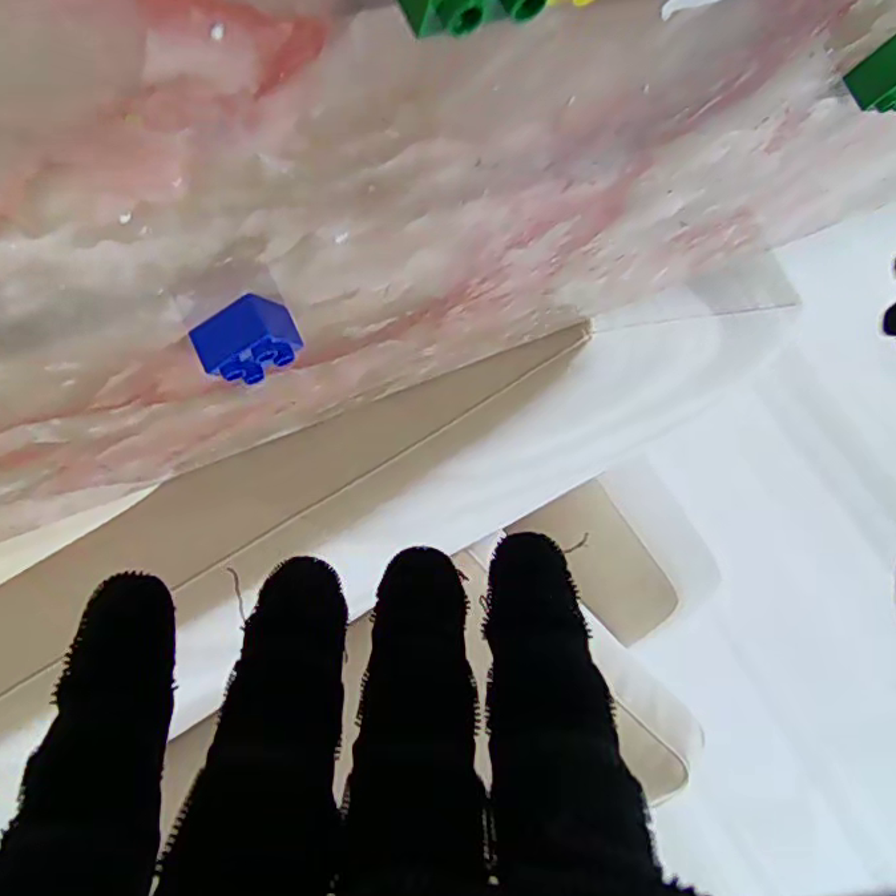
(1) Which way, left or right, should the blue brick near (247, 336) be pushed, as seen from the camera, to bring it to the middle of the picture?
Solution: right
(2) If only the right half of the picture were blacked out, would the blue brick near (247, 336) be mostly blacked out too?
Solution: no
